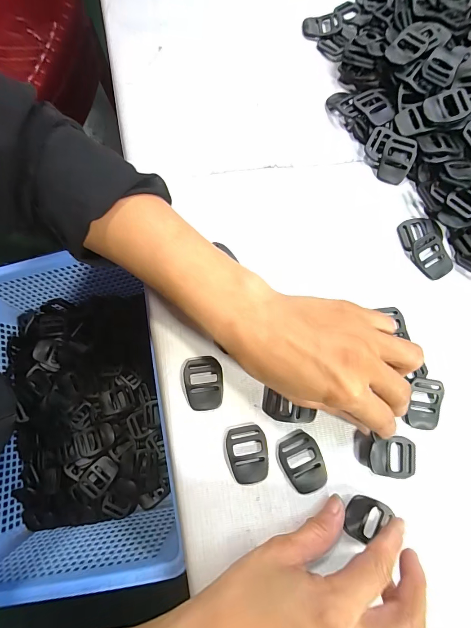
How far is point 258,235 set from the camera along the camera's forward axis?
34.4 centimetres

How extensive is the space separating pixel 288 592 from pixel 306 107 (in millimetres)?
382

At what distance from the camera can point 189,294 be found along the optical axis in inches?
7.67

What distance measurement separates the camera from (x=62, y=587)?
252mm

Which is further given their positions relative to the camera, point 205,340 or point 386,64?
point 386,64

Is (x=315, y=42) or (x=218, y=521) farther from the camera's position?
(x=315, y=42)

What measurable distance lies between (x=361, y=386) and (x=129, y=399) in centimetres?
27.4

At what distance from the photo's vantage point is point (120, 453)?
35.1 cm

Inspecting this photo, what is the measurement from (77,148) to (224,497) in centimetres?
25.5

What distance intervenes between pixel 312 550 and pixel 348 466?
0.210 feet

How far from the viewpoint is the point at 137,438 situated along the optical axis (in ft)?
1.15

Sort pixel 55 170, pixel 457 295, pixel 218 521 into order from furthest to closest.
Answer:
pixel 457 295 → pixel 218 521 → pixel 55 170

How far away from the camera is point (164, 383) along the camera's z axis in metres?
0.24

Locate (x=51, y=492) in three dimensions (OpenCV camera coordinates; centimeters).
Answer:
(-20.0, 19.5, 34.6)

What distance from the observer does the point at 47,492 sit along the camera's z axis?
1.131 feet

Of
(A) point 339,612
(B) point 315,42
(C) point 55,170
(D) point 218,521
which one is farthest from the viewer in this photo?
(B) point 315,42

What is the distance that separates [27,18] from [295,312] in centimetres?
96.9

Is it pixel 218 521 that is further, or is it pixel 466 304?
pixel 466 304

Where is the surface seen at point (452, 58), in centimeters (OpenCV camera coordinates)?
(20.3, -23.9, 29.5)

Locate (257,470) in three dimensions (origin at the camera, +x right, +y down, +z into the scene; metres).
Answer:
(0.016, 0.112, 0.228)

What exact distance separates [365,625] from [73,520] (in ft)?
0.99

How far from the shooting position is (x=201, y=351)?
0.819ft

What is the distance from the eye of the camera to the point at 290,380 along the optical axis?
18.0 centimetres
